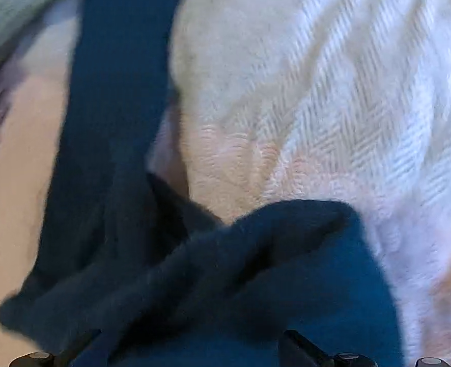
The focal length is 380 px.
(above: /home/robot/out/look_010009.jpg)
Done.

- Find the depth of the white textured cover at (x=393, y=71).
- 19.4 centimeters
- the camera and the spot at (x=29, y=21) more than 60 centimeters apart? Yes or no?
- no
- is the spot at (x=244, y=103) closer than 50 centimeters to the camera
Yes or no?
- yes
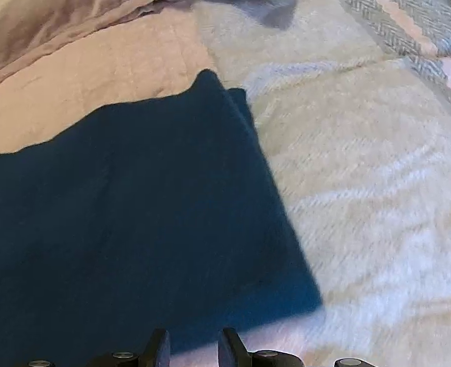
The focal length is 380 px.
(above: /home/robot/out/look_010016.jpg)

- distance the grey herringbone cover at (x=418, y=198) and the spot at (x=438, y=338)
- 11.4 centimeters
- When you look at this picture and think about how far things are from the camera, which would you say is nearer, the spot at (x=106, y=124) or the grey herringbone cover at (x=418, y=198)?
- the grey herringbone cover at (x=418, y=198)
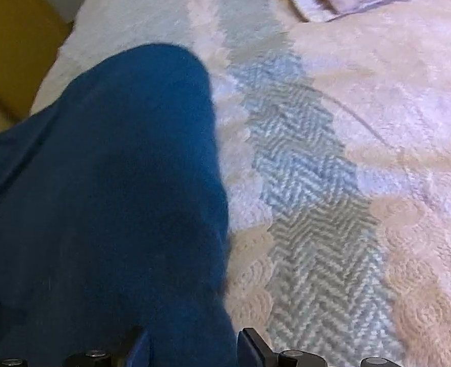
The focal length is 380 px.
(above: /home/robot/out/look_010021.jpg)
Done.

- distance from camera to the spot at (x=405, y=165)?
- 23.3 centimeters
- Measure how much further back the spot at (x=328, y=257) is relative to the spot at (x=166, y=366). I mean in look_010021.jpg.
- 5.2 centimeters
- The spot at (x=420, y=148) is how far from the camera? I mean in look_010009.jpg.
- 18.5 centimeters
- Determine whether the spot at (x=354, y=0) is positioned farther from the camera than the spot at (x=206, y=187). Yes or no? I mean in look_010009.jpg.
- no
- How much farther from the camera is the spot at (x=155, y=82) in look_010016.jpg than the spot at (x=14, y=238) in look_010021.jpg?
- 22.5 centimeters
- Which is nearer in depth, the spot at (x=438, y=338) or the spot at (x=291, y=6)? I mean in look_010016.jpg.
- the spot at (x=438, y=338)
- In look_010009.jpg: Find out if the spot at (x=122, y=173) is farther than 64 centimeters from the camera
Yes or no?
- no
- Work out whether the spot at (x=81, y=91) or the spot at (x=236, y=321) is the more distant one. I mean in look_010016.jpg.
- the spot at (x=81, y=91)
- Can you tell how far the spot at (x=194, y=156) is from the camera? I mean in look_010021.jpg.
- 23.0 centimeters
